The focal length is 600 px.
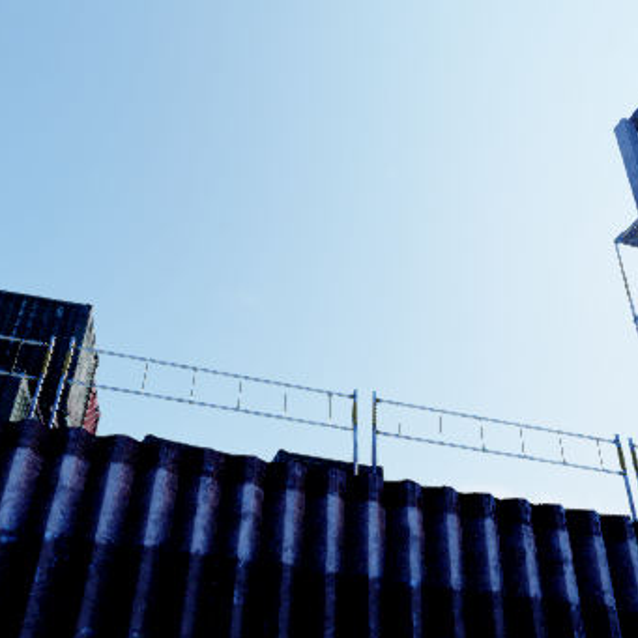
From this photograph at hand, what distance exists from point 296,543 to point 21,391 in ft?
22.3

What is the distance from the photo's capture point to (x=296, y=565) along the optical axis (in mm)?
6245

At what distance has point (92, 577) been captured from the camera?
18.0ft

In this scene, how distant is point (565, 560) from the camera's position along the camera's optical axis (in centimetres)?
722

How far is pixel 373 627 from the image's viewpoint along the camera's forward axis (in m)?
6.03

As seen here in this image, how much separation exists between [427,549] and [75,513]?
4068 millimetres

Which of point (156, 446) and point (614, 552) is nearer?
point (156, 446)

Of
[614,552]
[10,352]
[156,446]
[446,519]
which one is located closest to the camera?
[156,446]

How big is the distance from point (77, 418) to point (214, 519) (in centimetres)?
842

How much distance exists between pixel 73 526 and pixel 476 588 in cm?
463

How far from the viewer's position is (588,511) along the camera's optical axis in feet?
25.4

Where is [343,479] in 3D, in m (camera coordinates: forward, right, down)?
(7.08, 0.27, 2.01)

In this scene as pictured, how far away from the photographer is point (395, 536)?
6.85m

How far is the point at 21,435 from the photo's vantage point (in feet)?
20.1

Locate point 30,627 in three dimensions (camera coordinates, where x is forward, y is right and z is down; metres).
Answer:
(5.05, -2.75, 2.95)

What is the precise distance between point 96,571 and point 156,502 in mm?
942

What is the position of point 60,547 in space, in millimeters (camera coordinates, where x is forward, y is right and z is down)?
(5611, -2659, 2366)

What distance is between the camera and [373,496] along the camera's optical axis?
6950mm

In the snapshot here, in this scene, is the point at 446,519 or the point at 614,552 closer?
the point at 446,519

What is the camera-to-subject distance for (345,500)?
6.97m

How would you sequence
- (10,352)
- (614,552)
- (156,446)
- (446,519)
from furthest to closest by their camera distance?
(10,352), (614,552), (446,519), (156,446)

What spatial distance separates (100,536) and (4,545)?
93cm

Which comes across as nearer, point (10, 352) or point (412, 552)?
point (412, 552)
